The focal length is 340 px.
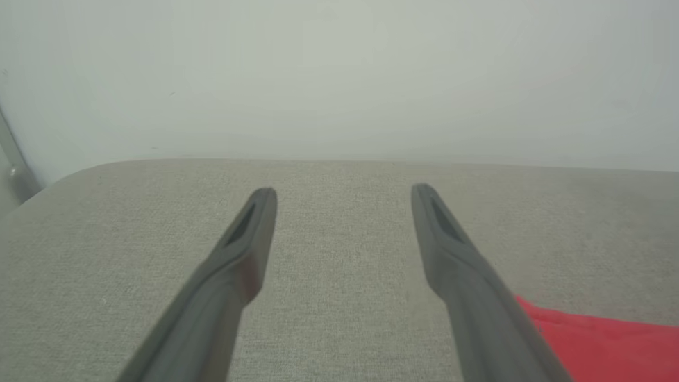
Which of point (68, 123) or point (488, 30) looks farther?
point (68, 123)

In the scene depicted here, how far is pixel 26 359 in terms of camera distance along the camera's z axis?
0.244 meters

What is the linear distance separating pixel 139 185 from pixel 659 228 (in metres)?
0.629

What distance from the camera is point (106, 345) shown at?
252mm

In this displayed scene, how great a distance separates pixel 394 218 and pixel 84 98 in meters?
0.641

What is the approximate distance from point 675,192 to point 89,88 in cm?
97.5

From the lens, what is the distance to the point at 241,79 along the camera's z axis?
61.7 cm

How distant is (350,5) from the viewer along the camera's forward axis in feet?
1.786

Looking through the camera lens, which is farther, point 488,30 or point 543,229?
point 488,30

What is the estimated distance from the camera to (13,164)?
2.348 ft

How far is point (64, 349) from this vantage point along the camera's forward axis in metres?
0.251

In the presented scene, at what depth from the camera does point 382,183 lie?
1.458 ft

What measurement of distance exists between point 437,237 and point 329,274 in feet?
0.771

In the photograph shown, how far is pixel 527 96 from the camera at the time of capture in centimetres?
61.7

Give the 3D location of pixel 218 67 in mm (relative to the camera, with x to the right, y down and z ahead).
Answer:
(-216, -221, 608)

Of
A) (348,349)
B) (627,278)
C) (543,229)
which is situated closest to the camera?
(348,349)

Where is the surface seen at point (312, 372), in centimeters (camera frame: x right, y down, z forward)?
(-1.8, 12.1, 23.5)

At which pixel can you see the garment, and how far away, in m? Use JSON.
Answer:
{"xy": [664, 373], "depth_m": 0.222}
